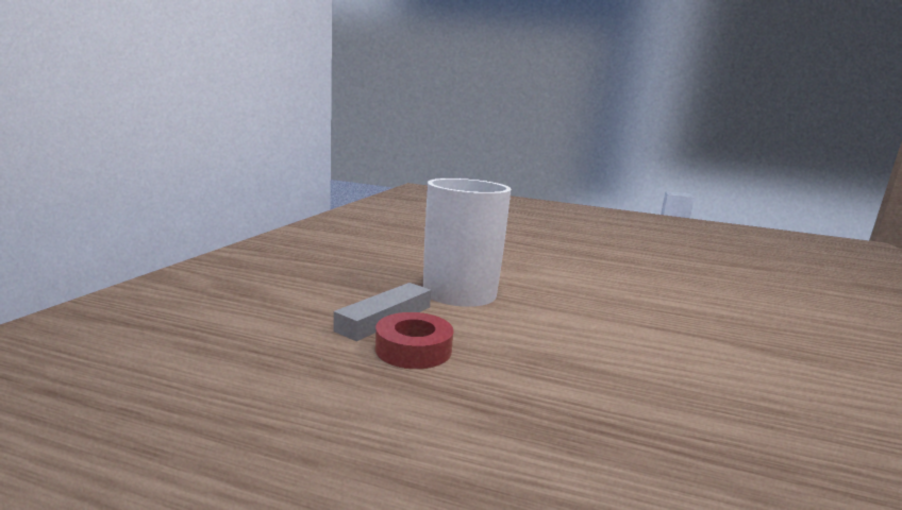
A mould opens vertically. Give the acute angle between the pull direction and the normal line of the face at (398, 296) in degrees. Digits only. 1
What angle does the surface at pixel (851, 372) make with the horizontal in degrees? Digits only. 0
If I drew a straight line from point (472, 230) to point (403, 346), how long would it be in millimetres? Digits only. 146
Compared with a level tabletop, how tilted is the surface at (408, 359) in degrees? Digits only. 90
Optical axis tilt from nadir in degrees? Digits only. 73
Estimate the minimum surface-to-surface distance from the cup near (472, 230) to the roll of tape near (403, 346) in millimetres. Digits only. 70
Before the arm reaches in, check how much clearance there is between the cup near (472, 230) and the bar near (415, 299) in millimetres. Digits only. 16
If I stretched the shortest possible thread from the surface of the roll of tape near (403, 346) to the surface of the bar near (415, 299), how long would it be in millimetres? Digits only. 12
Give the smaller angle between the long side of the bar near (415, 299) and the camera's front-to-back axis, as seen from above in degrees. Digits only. 33
